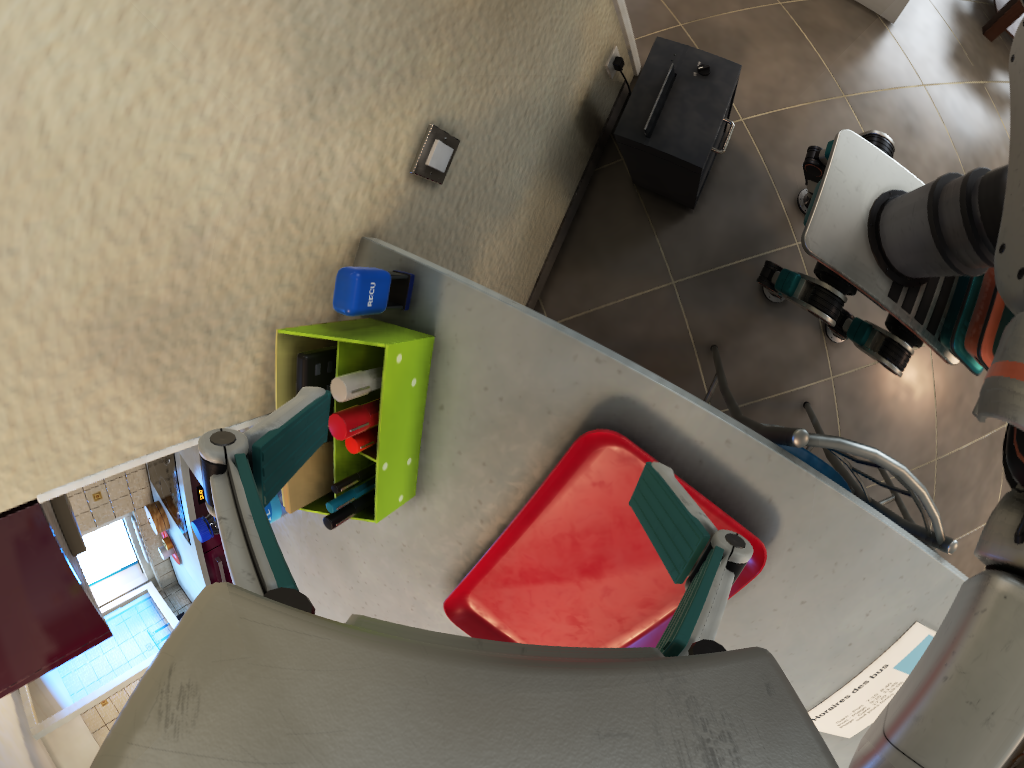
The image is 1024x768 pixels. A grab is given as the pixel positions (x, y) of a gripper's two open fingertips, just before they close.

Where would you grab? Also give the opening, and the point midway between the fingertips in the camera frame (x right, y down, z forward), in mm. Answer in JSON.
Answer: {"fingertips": [[360, 319], [364, 262]], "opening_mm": 67, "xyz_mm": [-176, -109, 431]}

